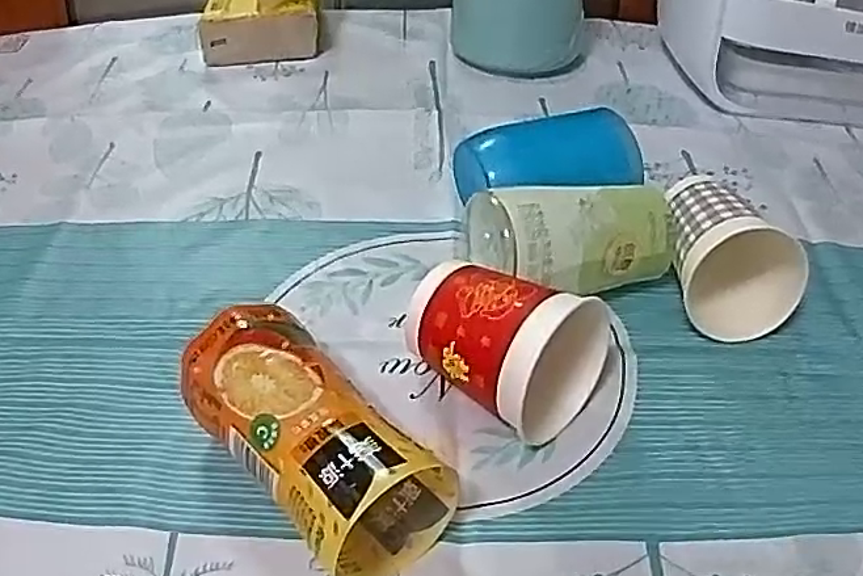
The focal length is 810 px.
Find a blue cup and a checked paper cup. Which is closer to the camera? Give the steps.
Blue cup: pixel (547, 154), depth: about 45.6 cm
Checked paper cup: pixel (735, 259), depth: about 40.7 cm
Depths: 40.7 < 45.6
Answer: checked paper cup
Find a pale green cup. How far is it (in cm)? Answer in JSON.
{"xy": [571, 235], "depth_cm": 40.1}
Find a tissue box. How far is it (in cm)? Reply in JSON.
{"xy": [262, 22], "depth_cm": 62.6}
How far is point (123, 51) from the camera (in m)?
0.681
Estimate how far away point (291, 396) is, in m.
0.313
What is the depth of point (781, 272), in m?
0.412
